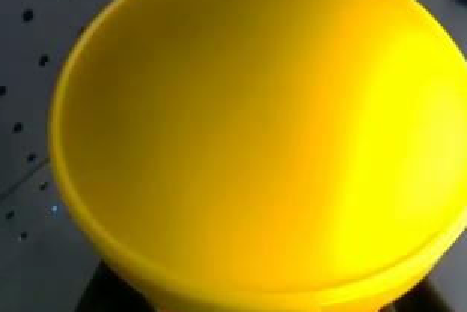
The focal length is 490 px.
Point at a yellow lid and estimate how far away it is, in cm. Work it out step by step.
Location: (268, 121)
Endpoints: (111, 4), (426, 272)
Size in pixels = sqrt((426 - 111)^2 + (272 - 4)^2) = 414 px
Actual size ≈ 6.0 cm
Depth = focal length * actual size / size in pixels = 490 * 6.0 / 414 = 7.1 cm
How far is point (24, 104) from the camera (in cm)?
24.1
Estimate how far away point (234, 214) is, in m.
0.06
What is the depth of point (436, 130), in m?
0.07
